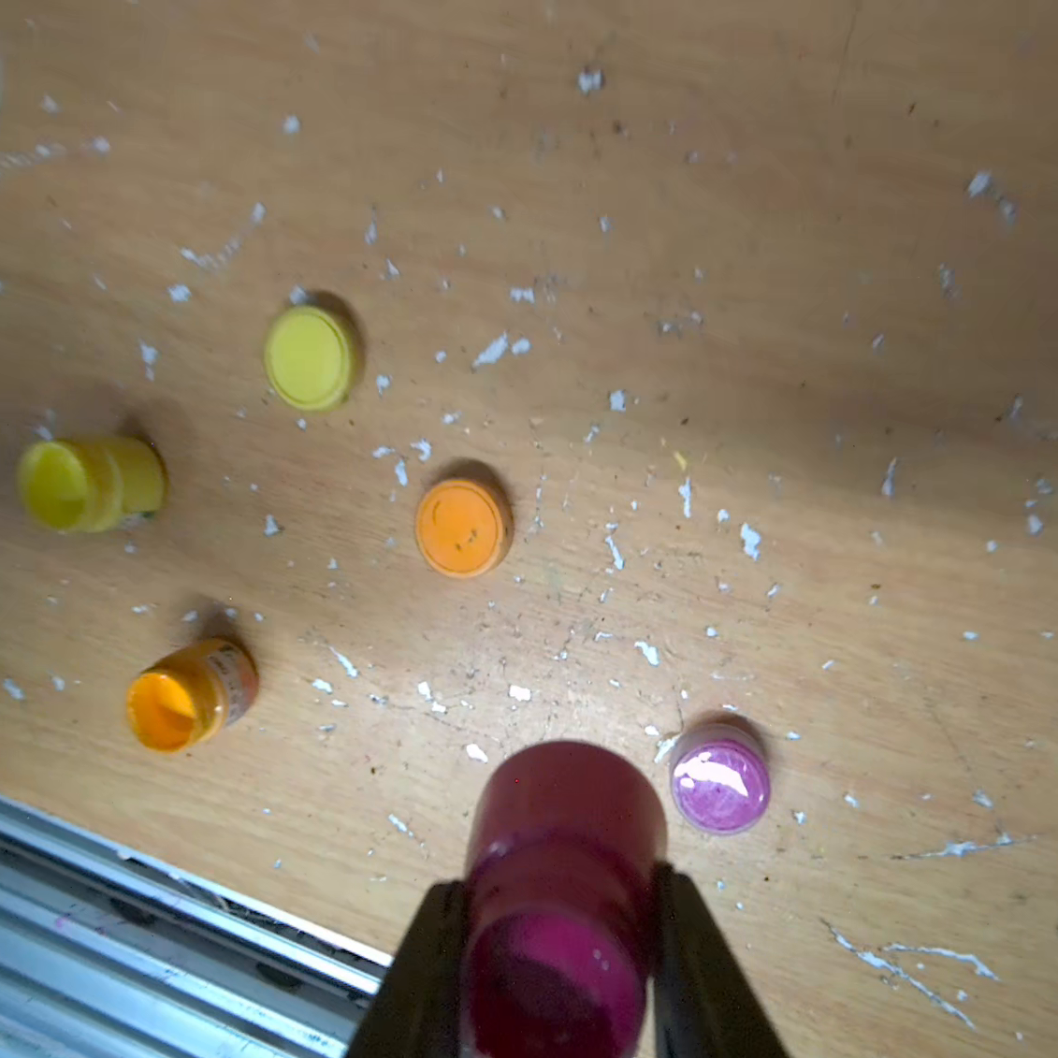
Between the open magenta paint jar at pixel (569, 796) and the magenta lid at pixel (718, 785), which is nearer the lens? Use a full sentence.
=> In this photo, of the magenta lid at pixel (718, 785) and the open magenta paint jar at pixel (569, 796), the one closer to the camera is the open magenta paint jar.
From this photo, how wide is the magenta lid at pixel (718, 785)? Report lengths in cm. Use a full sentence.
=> The real width of the magenta lid at pixel (718, 785) is roughly 3.3 cm.
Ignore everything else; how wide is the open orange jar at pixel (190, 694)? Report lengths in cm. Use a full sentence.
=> The width across the open orange jar at pixel (190, 694) works out to 3.3 cm.
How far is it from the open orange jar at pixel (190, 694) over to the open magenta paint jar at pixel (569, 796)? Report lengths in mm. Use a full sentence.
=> A straight line from the open orange jar at pixel (190, 694) to the open magenta paint jar at pixel (569, 796) would be 186 mm long.
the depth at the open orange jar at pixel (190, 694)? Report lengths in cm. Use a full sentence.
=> The open orange jar at pixel (190, 694) lies at roughly 22.4 cm from the camera.
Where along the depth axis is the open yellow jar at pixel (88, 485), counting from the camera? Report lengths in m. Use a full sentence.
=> Relative to the camera, the open yellow jar at pixel (88, 485) sits at a depth of 0.218 m.
